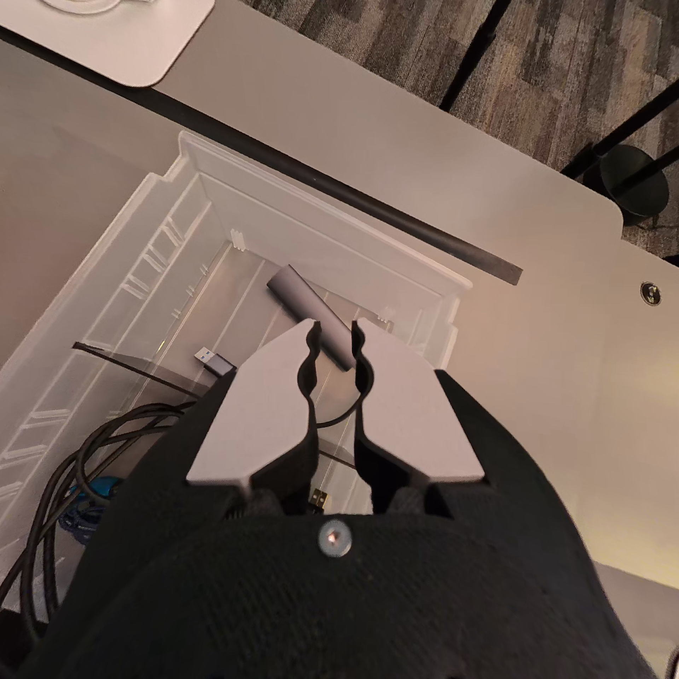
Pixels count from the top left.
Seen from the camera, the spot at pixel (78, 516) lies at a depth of 20.1 centimeters.
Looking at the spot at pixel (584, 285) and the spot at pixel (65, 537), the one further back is the spot at pixel (584, 285).
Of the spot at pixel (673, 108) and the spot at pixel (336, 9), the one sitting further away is the spot at pixel (673, 108).
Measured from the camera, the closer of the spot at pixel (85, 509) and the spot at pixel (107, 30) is the spot at pixel (85, 509).
